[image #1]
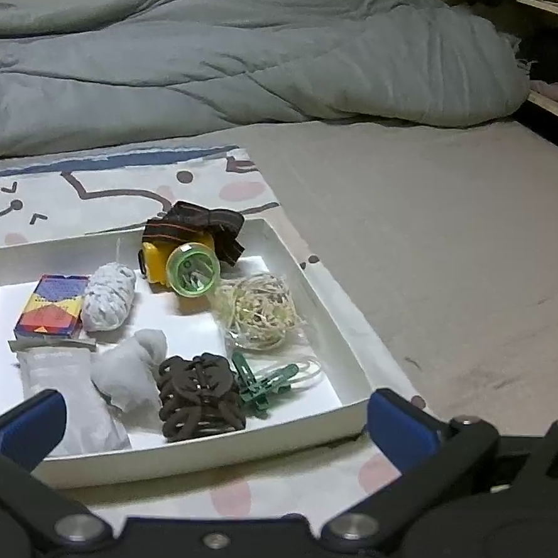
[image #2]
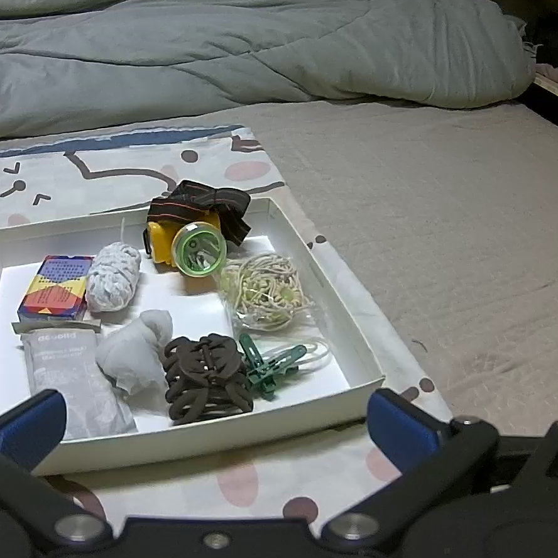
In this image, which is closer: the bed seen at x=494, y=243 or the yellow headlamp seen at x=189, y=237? yellow headlamp
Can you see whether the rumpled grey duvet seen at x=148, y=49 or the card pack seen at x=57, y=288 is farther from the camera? rumpled grey duvet
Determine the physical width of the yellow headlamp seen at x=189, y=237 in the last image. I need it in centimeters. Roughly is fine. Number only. 10
